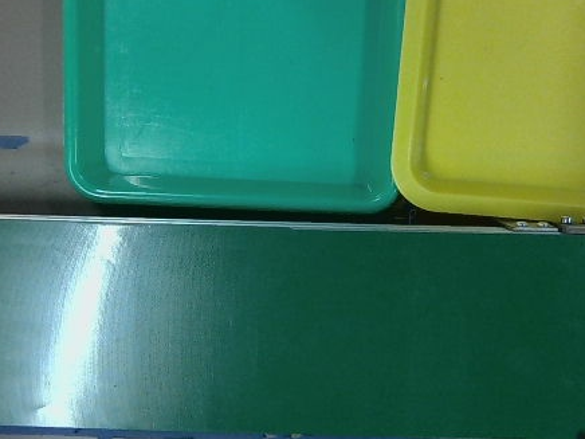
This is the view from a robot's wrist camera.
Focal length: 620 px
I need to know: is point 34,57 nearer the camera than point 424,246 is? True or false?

False.

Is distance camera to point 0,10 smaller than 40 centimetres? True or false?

False.

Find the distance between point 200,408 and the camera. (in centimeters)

Close to 44.8 centimetres.

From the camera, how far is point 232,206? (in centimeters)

Somewhere near 47.1 centimetres.

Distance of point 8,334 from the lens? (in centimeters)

It's about 45.3 centimetres away.

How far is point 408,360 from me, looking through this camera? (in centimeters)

Its depth is about 43.1 centimetres.

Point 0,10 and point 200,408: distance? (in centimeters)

It's about 33.6 centimetres.

